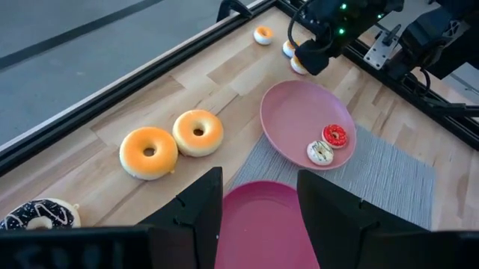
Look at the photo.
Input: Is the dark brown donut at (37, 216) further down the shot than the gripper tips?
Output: Yep
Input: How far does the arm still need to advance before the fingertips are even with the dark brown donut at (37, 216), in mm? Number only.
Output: 136
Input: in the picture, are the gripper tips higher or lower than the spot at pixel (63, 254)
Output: Higher
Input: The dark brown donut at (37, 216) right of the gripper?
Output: Nope
